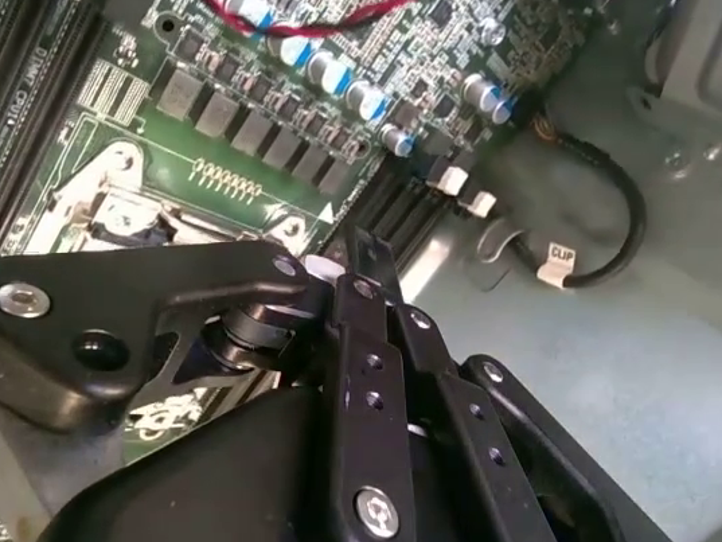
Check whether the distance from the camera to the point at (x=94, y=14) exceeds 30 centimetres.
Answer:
No
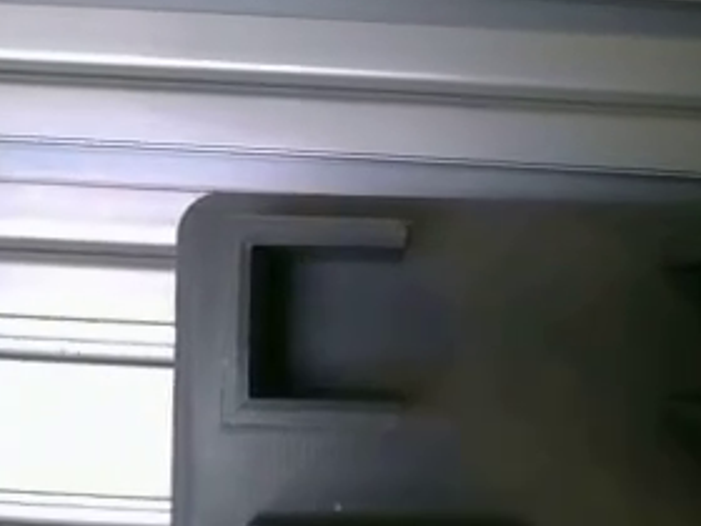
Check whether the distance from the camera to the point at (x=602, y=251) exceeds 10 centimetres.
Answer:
Yes
